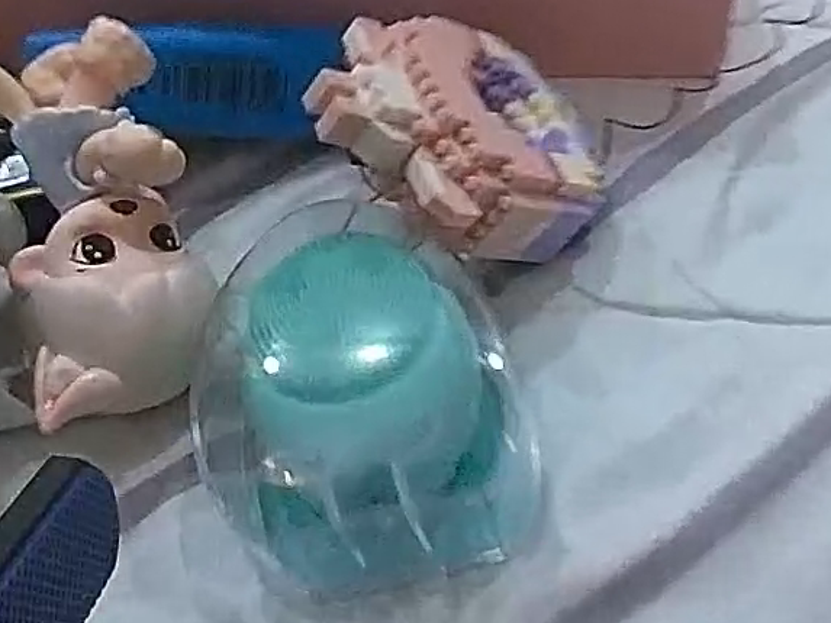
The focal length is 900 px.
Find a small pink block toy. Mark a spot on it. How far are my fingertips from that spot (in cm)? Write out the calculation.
Where the fingertips would meet: at (493, 466), depth ≈ 12.9 cm
Small pink block toy: at (441, 109), depth ≈ 15.9 cm
Ahead = object depth - fingertip depth = 15.9 - 12.9 = 3.0 cm
Right of the fingertips ≈ -0.9 cm
Down from the fingertips ≈ -5.6 cm
Total distance = √(ahead² + right² + down²) = √(3.0² + (-0.9)² + (-5.6)²) = 6.4 cm
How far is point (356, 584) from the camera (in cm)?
13.9
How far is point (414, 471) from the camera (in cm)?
13.8
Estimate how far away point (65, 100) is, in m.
0.161
